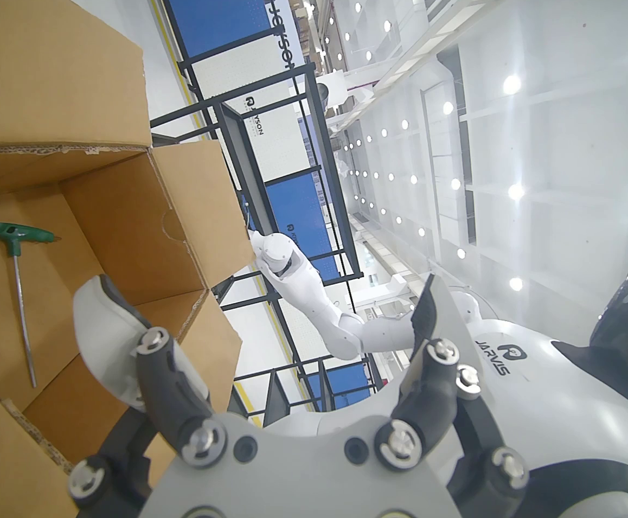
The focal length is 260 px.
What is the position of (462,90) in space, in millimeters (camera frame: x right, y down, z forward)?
(2591, -2944, 4537)

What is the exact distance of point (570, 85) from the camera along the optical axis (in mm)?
3135

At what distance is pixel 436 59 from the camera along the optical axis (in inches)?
179.82

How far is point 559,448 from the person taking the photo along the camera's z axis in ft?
0.863

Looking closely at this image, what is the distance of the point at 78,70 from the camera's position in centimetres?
20.8

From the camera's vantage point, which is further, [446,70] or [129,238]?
[446,70]

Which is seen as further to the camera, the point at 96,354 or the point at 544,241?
the point at 544,241

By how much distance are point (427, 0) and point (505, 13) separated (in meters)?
1.187

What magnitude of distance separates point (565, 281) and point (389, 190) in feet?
13.352

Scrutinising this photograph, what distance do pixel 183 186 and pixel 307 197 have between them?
108.78 inches

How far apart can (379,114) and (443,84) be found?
70.26 inches

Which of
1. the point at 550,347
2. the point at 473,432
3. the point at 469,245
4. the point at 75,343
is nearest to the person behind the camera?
the point at 473,432

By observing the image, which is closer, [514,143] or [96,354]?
[96,354]

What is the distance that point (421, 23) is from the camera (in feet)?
13.388

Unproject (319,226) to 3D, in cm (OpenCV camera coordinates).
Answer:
(6.8, -39.6, 320.7)

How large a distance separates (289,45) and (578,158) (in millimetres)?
3967

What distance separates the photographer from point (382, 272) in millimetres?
6720

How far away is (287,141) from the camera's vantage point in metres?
2.874

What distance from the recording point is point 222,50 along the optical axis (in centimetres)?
250.7

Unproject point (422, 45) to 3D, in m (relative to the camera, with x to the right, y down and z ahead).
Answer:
(1.752, -3.426, 4.140)

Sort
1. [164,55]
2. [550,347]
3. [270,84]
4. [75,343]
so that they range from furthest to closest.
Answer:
1. [164,55]
2. [270,84]
3. [550,347]
4. [75,343]

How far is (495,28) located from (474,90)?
2.862 ft

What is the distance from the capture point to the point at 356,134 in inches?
266.49
